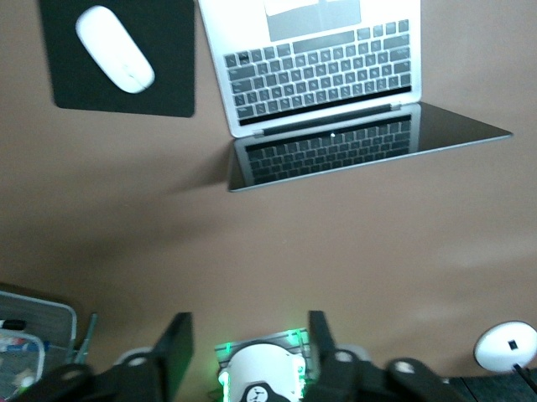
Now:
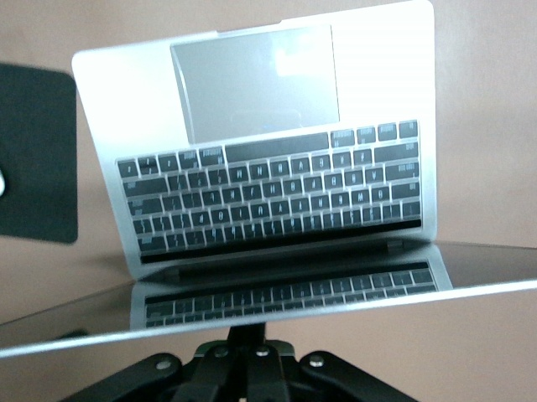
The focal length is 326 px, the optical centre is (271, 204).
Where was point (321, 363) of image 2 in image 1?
on the gripper
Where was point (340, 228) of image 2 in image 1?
[362, 94]
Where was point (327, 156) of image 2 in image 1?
[354, 46]
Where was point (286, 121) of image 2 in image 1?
[329, 24]
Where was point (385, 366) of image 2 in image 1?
[390, 189]
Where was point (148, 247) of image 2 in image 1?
[243, 114]
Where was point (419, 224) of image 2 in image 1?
[410, 89]
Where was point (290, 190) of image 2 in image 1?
[332, 70]
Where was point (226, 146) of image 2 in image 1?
[293, 42]
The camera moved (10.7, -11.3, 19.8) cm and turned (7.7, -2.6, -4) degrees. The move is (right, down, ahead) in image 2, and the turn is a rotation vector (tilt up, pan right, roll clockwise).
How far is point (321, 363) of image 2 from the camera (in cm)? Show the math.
Match in image 1: it moves with the camera, so can't triangulate
Depth by eye ~ 10.7 cm
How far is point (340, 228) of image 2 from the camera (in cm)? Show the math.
Match in image 1: (362, 94)
Lens distortion: small
Corrected for the turn = (362, 94) rotated by (-7.7, 2.6, 4) degrees = (381, 147)
Disparity in y = 147 - 228 = -81 px
Pixels from centre = 147 - 204 = -57 px
Depth = (focal length * move down - pixels from centre * move ahead) / disparity = (326 * (-11.3) - (-57) * 19.8) / (-81) = (-3683.8 - (-1128.6)) / (-81) = -2555.2 / (-81) = 31.5 cm
